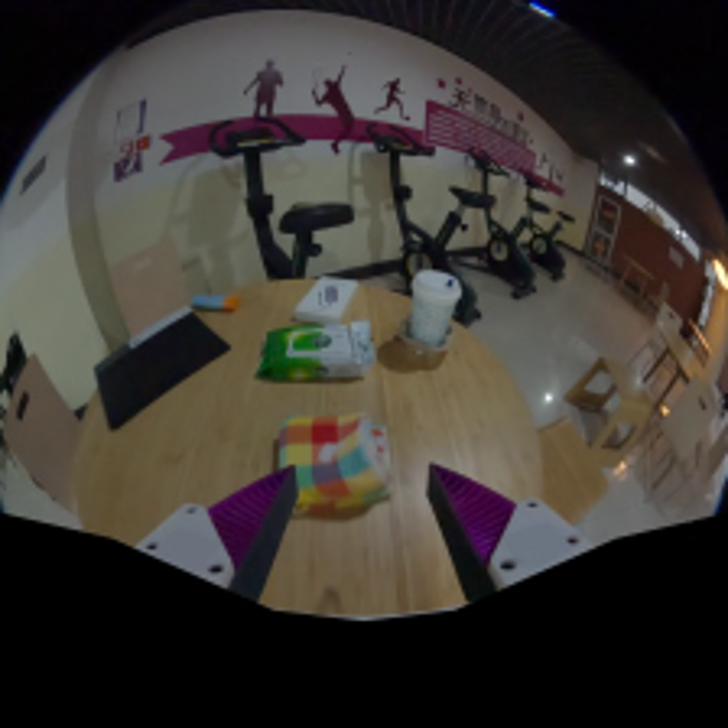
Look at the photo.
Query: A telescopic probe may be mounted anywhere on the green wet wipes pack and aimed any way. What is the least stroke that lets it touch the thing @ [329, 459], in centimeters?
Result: 11.6
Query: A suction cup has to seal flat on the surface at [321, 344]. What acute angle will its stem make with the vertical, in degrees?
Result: 4
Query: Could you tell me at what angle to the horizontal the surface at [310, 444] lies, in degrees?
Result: 4
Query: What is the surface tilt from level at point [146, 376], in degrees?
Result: 4
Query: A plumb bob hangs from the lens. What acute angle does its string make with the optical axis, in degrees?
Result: 48
